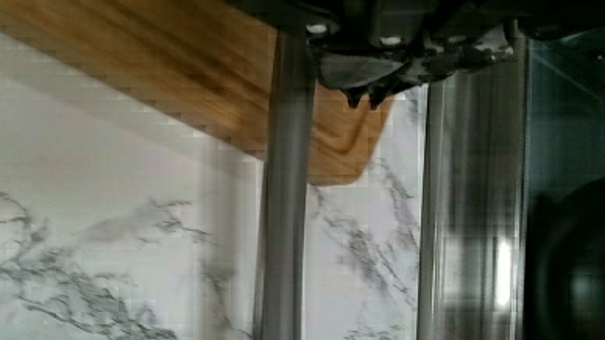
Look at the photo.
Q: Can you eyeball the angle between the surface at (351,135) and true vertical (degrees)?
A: 88°
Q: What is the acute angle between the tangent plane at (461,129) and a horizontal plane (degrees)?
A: 60°
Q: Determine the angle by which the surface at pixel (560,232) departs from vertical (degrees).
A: 4°
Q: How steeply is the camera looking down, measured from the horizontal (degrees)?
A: 49°
